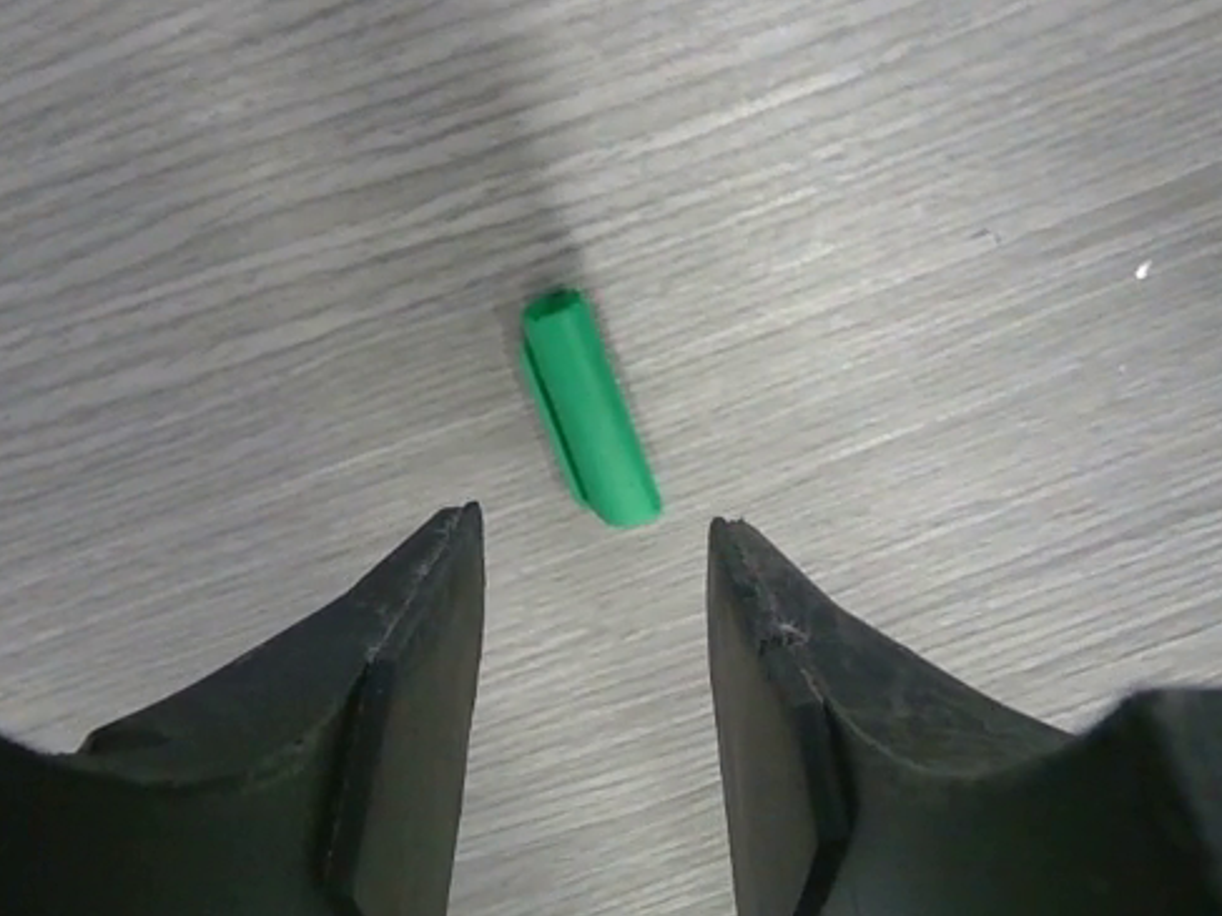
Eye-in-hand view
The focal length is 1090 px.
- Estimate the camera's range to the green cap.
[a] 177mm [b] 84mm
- [a] 177mm
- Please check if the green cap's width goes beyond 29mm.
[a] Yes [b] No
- [b] No
